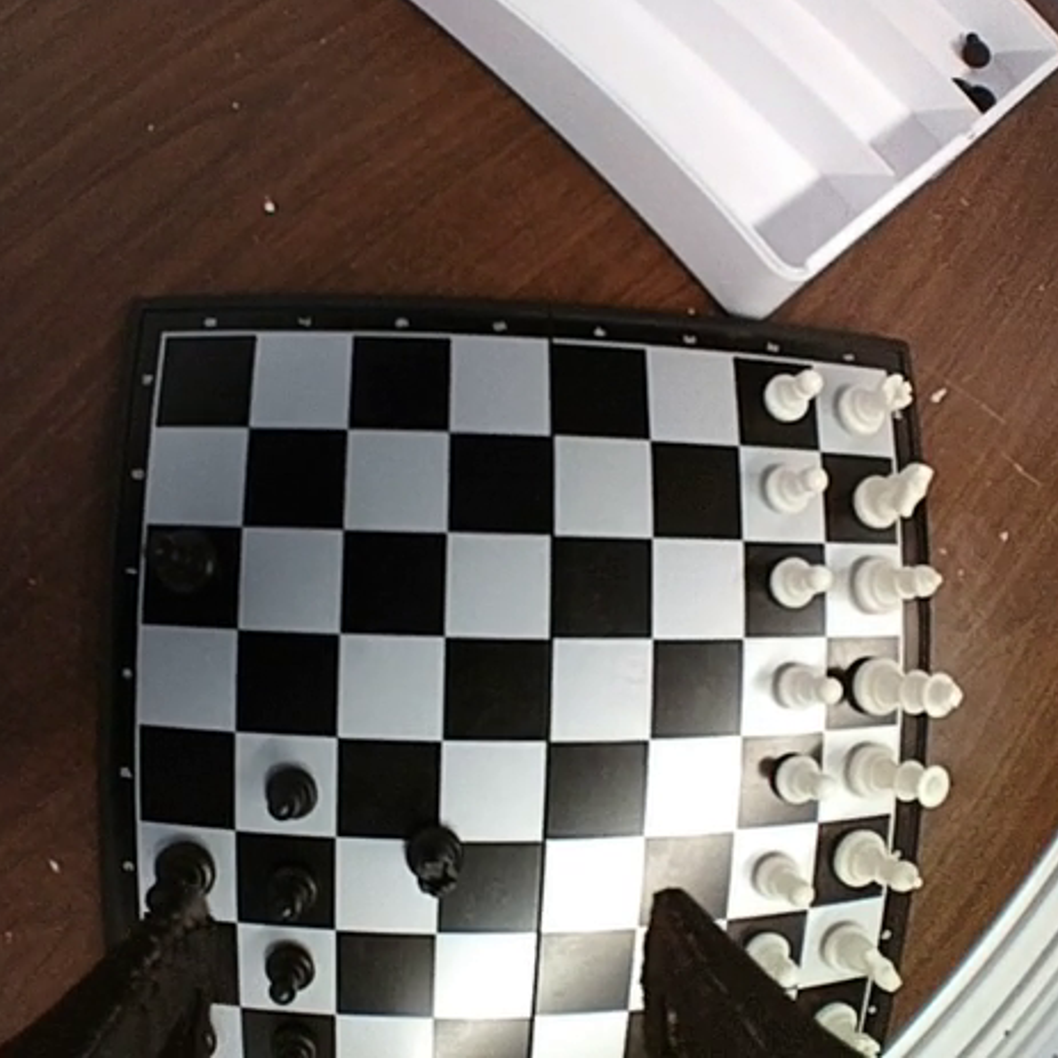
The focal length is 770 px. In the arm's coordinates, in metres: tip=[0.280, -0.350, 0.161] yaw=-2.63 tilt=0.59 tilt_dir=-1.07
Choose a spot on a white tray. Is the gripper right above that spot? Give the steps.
White tray: at (764, 103)
Going straight down, the gripper lands at: (427, 780)
Error right in the picture ≈ 0.139 m
Error up in the picture ≈ 0.258 m
Picture right, in the arm's axes = (cos(yaw), sin(yaw)) = (cos(-2.63), sin(-2.63)) = (-0.872, -0.490)
Picture up, in the arm's axes = (-sin(yaw), cos(yaw)) = (0.490, -0.872)
Move = error right * picture right + error up * picture up = 0.139 * (-0.872, -0.490) + 0.258 * (0.490, -0.872) = (0.005, -0.293) m
Goal = tip + move = (0.280, -0.350) + (0.005, -0.293) = (0.285, -0.643) m
Distance to move = sqrt(0.005^2 + (-0.293)^2) = 0.293 m
Lined up (within 0.02 m)? 0.293 >= 0.02, so no
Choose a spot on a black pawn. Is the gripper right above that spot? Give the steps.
Black pawn: at (289, 960)
Going straight down, the gripper lands at: (427, 780)
Error right in the picture ≈ -0.043 m
Error up in the picture ≈ -0.061 m
Picture right, in the arm's axes = (cos(yaw), sin(yaw)) = (cos(-2.63), sin(-2.63)) = (-0.872, -0.490)
Picture up, in the arm's axes = (-sin(yaw), cos(yaw)) = (0.490, -0.872)
Move = error right * picture right + error up * picture up = -0.043 * (-0.872, -0.490) + (-0.061) * (0.490, -0.872) = (0.008, 0.074) m
Goal = tip + move = (0.280, -0.350) + (0.008, 0.074) = (0.288, -0.276) m
Distance to move = sqrt(0.008^2 + 0.074^2) = 0.074 m
Lined up (within 0.02 m)? 0.074 >= 0.02, so no
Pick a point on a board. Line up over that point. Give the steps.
Board: at (485, 606)
Going straight down, the gripper lands at: (427, 780)
Error right in the picture ≈ 0.017 m
Error up in the picture ≈ 0.052 m
Picture right, in the arm's axes = (cos(yaw), sin(yaw)) = (cos(-2.63), sin(-2.63)) = (-0.872, -0.490)
Picture up, in the arm's axes = (-sin(yaw), cos(yaw)) = (0.490, -0.872)
Move = error right * picture right + error up * picture up = 0.017 * (-0.872, -0.490) + 0.052 * (0.490, -0.872) = (0.011, -0.054) m
Goal = tip + move = (0.280, -0.350) + (0.011, -0.054) = (0.291, -0.404) m
Distance to move = sqrt(0.011^2 + (-0.054)^2) = 0.055 m
Lined up before moving (within 0.02 m)? 0.055 >= 0.02, so no
